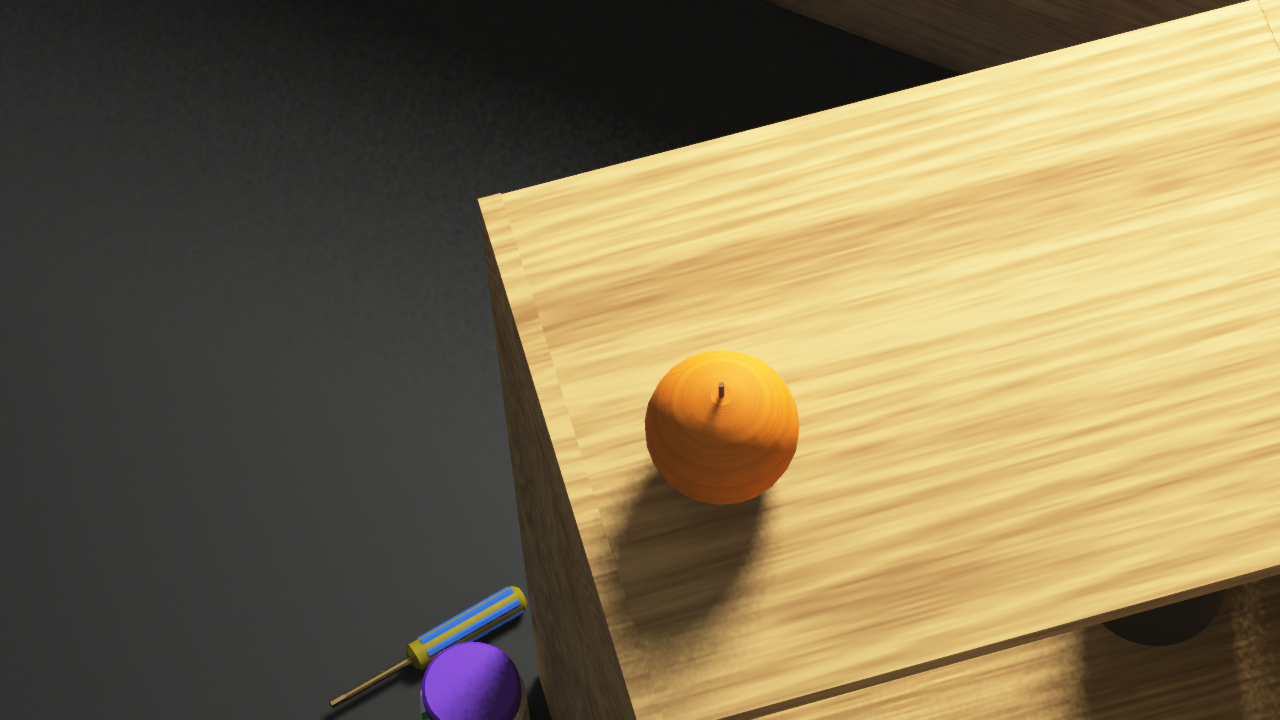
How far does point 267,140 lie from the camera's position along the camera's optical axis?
96.16 inches

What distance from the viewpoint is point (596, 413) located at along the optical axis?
1706 mm

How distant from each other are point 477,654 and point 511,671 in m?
0.022

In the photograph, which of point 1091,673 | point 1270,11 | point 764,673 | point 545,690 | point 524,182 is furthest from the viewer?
point 524,182

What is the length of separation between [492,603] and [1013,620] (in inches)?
26.20

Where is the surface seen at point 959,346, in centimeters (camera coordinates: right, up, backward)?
(14.5, 0.6, -171.7)

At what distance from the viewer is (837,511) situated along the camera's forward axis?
1681 millimetres

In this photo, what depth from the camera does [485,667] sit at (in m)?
2.169

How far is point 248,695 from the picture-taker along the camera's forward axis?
7.436 feet

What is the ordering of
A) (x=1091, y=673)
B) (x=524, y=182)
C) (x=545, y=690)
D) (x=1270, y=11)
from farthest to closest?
(x=524, y=182)
(x=545, y=690)
(x=1091, y=673)
(x=1270, y=11)

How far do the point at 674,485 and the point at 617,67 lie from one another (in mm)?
840

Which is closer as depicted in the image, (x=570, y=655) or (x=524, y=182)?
(x=570, y=655)

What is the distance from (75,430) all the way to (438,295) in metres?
0.241

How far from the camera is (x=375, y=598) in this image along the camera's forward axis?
2293 mm

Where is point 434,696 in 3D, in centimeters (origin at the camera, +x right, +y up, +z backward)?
(-11.7, -19.2, -216.1)

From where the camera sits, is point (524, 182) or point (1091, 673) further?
point (524, 182)

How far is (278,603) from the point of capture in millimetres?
2293

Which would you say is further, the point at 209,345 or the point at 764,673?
the point at 209,345

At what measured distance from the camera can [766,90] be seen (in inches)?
96.46

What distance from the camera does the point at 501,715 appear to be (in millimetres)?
2155

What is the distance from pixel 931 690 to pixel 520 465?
240 mm

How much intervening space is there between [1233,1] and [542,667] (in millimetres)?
569

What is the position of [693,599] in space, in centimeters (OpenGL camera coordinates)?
(2.3, -10.5, -166.3)
